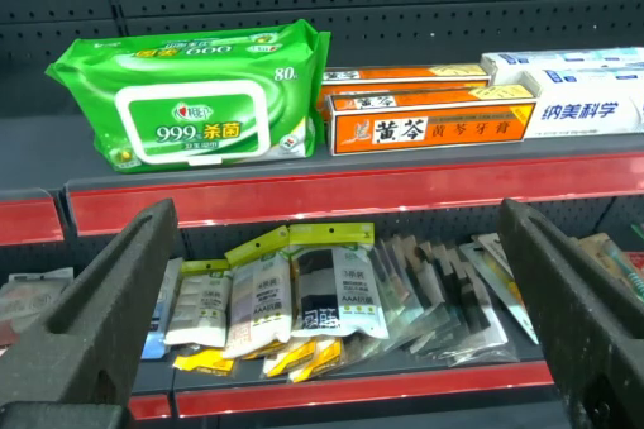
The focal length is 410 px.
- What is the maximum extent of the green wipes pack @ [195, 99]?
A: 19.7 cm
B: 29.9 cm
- A
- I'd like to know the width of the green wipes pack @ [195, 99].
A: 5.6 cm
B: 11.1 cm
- B
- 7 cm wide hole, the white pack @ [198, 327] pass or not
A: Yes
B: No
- B
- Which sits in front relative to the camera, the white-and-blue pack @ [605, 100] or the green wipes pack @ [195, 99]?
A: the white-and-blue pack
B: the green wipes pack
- B
